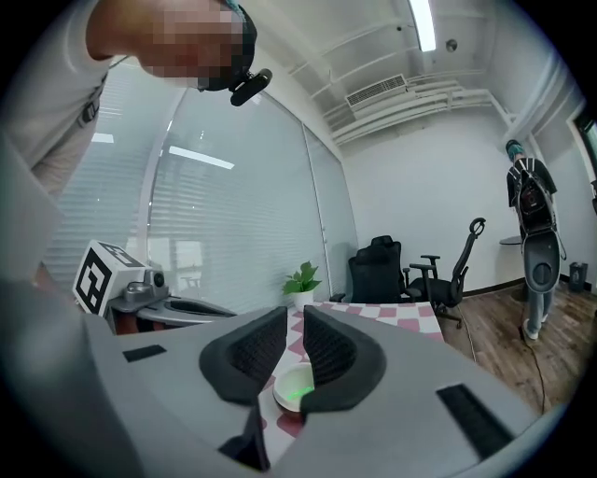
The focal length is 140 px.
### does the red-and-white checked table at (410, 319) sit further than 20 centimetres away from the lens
Yes.

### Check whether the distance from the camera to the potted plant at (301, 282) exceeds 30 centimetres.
Yes.

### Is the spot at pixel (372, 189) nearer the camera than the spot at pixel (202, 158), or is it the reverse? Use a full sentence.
Between the spot at pixel (202, 158) and the spot at pixel (372, 189), the nearer to the camera turns out to be the spot at pixel (202, 158).

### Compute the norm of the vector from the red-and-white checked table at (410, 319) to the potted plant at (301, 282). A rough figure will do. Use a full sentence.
The distance from the red-and-white checked table at (410, 319) to the potted plant at (301, 282) is 42 centimetres.

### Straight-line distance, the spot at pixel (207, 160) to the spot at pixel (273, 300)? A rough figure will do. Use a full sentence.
The distance of the spot at pixel (207, 160) from the spot at pixel (273, 300) is about 71 centimetres.

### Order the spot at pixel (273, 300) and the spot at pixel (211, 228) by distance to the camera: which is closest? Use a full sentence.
Of the spot at pixel (273, 300) and the spot at pixel (211, 228), the lower depth value goes to the spot at pixel (211, 228).

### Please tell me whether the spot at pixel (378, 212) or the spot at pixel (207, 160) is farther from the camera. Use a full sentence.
Of the spot at pixel (378, 212) and the spot at pixel (207, 160), the one farther from the camera is the spot at pixel (378, 212).

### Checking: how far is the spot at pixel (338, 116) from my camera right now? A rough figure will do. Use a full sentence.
The distance between the camera and the spot at pixel (338, 116) comes out to 193 centimetres.

